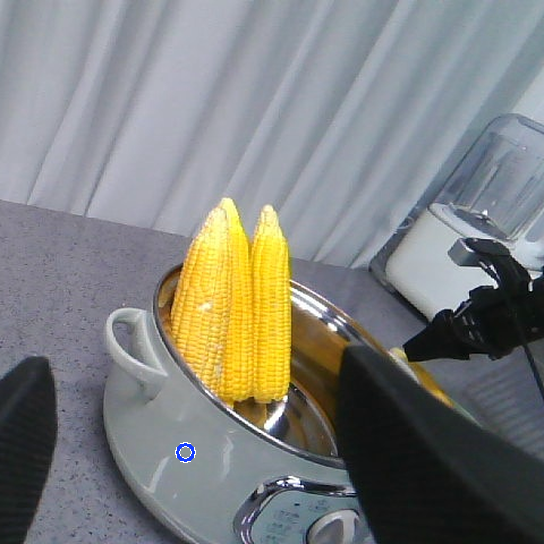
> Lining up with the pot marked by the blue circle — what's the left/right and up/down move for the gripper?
Left by 3 mm; down by 194 mm.
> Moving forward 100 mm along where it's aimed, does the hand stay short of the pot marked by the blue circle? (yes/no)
Yes.
